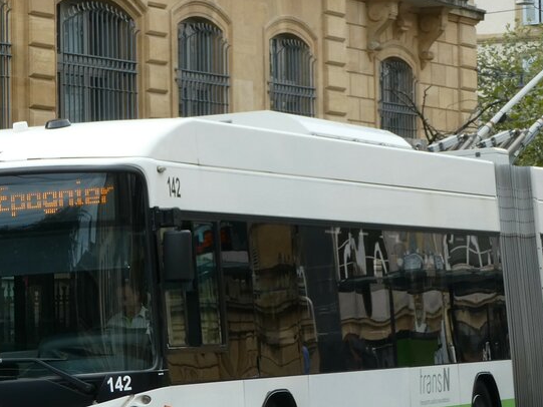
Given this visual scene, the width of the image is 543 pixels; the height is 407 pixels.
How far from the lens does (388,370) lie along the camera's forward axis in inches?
666

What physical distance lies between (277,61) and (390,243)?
44.5 feet

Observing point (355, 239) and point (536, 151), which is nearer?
point (355, 239)

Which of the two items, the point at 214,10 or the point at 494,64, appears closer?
the point at 214,10

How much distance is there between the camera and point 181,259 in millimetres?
13344

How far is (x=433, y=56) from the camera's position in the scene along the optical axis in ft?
113

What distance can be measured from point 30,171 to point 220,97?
50.8 feet

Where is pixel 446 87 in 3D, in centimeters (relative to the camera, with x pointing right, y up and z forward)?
(288, 191, 3508)

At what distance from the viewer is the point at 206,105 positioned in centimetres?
2888

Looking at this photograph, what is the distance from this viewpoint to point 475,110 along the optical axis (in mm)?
34839

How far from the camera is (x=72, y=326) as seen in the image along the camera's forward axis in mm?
13443

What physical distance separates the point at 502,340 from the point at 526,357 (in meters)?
0.57

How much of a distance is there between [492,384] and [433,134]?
14.8 m

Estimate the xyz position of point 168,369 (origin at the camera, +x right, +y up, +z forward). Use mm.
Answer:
(-657, -1056, 13509)

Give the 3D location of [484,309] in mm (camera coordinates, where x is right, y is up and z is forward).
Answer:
(1913, -952, 19135)

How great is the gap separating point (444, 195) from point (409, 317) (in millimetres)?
1536

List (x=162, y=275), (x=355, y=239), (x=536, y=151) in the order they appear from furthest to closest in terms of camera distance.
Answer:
(x=536, y=151) → (x=355, y=239) → (x=162, y=275)

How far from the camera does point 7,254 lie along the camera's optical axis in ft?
44.6

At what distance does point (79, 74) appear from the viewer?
26405 millimetres

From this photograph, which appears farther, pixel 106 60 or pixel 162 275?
pixel 106 60

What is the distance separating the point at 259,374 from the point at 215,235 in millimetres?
1082

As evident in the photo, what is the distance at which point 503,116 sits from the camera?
24.8 metres

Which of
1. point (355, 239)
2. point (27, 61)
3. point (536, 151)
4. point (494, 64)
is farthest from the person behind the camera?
point (494, 64)
